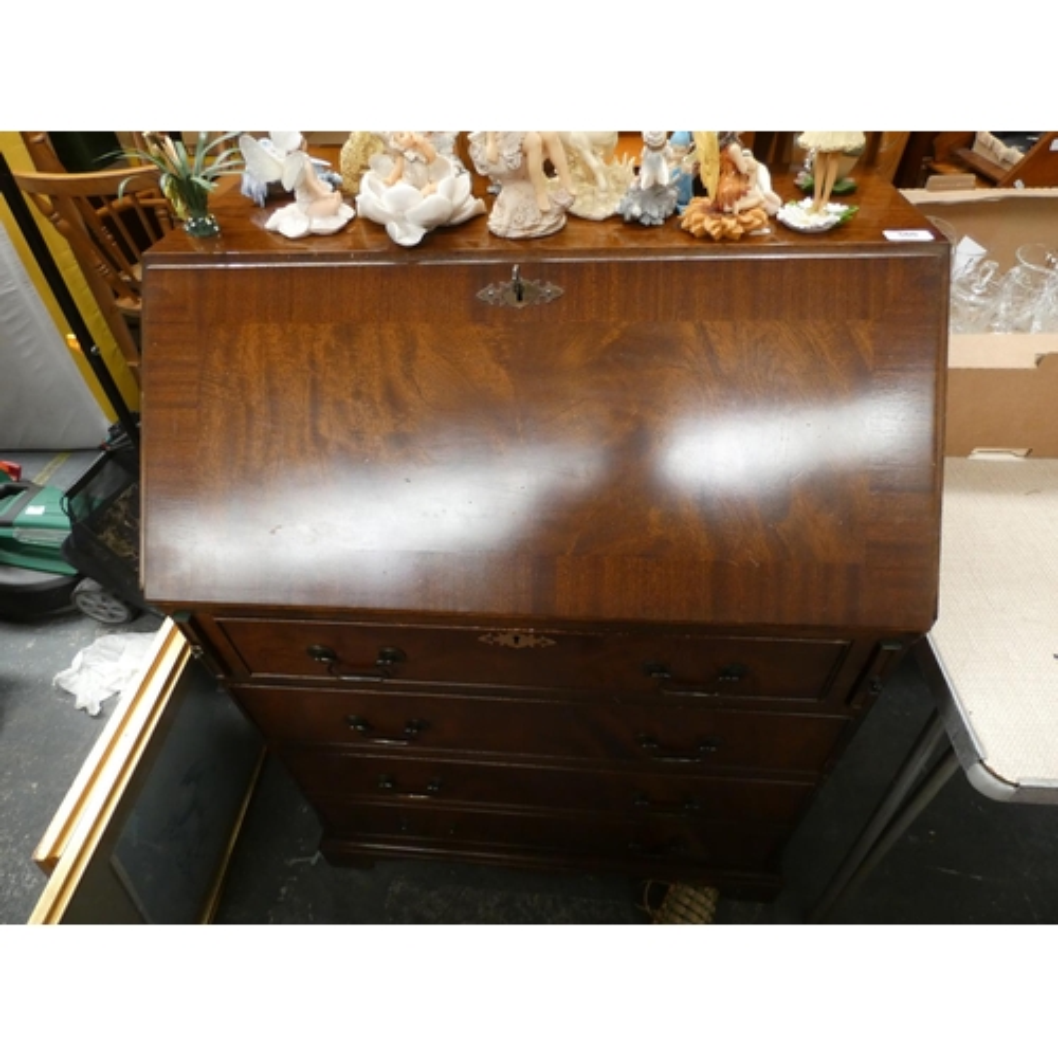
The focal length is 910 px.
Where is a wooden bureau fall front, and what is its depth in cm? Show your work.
Position in the image: (549, 523)
Opposite edges: (149, 498), (936, 549)
Span in pixels = sqrt((936 - 149)**2 + (549 - 498)**2) = 789 px
Real span ~ 73.5 cm
Distance = focal length * real span / span in pixels = 910 * 73.5 / 789 = 84.8 cm
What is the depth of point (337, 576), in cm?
84.2
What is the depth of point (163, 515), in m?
0.865
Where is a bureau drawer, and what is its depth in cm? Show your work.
Position in the image: (540, 661)
Opposite edges: (231, 644), (836, 669)
Span in pixels = sqrt((836 - 231)**2 + (669 - 644)**2) = 606 px
Real span ~ 59.9 cm
Distance = focal length * real span / span in pixels = 910 * 59.9 / 606 = 89.9 cm
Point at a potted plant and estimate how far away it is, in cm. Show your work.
Position in the image: (189, 174)
Opposite edges: (166, 134), (219, 231)
Span in pixels = sqrt((219 - 166)**2 + (231 - 134)**2) = 111 px
Real span ~ 10.7 cm
Distance = focal length * real span / span in pixels = 910 * 10.7 / 111 = 87.7 cm
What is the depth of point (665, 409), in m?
0.820
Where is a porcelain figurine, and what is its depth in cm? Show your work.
Position in the image: (415, 187)
Opposite edges: (362, 176), (483, 204)
Span in pixels = sqrt((483 - 362)**2 + (204 - 176)**2) = 124 px
Real span ~ 11.8 cm
Distance = focal length * real span / span in pixels = 910 * 11.8 / 124 = 86.6 cm
